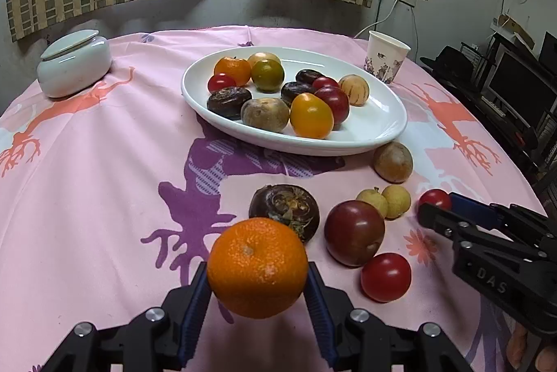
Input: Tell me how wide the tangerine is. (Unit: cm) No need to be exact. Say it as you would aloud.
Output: four centimetres
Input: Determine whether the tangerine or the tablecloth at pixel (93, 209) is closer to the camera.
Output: the tangerine
